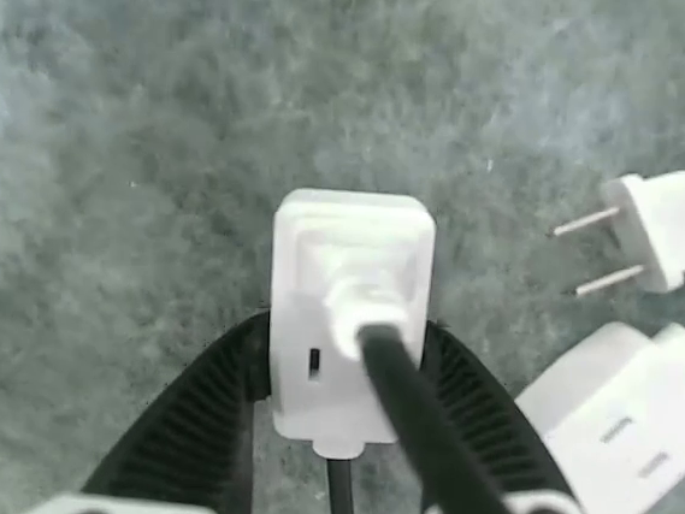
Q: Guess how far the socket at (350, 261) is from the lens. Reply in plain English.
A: It's 10.4 cm away.
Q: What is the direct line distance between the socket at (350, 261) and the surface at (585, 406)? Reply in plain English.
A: Estimated: 7.8 cm.
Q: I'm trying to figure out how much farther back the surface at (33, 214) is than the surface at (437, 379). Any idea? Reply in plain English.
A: Around 3.1 cm, I think.
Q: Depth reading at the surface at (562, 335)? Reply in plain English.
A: 14.0 cm, roughly.
